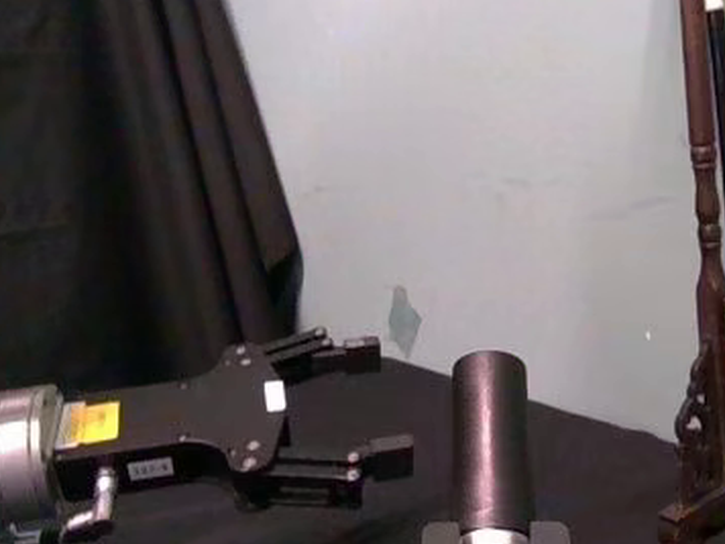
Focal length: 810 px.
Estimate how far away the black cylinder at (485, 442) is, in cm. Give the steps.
True span ≈ 1.5 cm
Endpoints: (455, 442), (526, 442)
Span in the image = 526 - 455 = 71 px
Depth = focal length * true span / span in the image = 810 * 1.5 / 71 = 17.1 cm
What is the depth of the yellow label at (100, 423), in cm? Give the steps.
True span ≈ 2.2 cm
Endpoints: (66, 426), (119, 422)
Span in the image = sqrt((119 - 66)^2 + (426 - 422)^2) = 53 px
Depth = focal length * true span / span in the image = 810 * 2.2 / 53 = 33.6 cm
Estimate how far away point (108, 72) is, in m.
0.915
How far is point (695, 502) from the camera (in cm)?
42.2
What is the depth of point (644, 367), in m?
0.560
